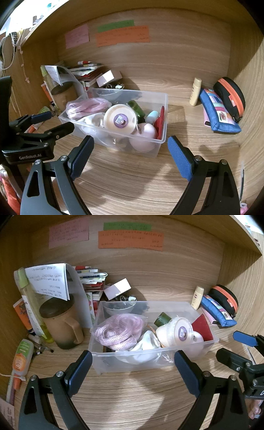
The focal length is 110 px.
Question: In three-dimensional space, how far apart are the purple label at (183, 333) and the white box at (117, 289) in cm? Answer in a sentence.
Answer: Going straight from the purple label at (183, 333) to the white box at (117, 289) covers 21 cm.

Question: Verify: the green bottle at (161, 319) has smaller depth from the camera than the brown lidded mug at (61, 324). (Y/N)
Answer: N

Question: Are the camera and the blue pouch at (218, 312) separated by more than 20 cm? (Y/N)
Answer: Y

Question: Tell me the distance between the camera and the cream bottle at (197, 297). I need it in cm. Answer in a sentence.
Answer: The cream bottle at (197, 297) is at a depth of 38 cm.

Question: What distance is the white box at (117, 289) from the camera at in cm? Answer in a sentence.
Answer: The white box at (117, 289) sits 30 cm from the camera.

Question: Let me know the depth of the point at (46, 303). I need it in cm. Answer in a sentence.
Answer: In camera coordinates, the point at (46, 303) has a depth of 20 cm.

Question: dist the brown lidded mug at (61, 324) to the blue pouch at (218, 312) in cm? Answer in a sentence.
Answer: The brown lidded mug at (61, 324) and the blue pouch at (218, 312) are 51 cm apart.

Question: What's the z-distance of the black-and-orange case at (224, 297) from the camera in cm? Answer in a sentence.
Answer: The z-distance from the camera to the black-and-orange case at (224, 297) is 32 cm.

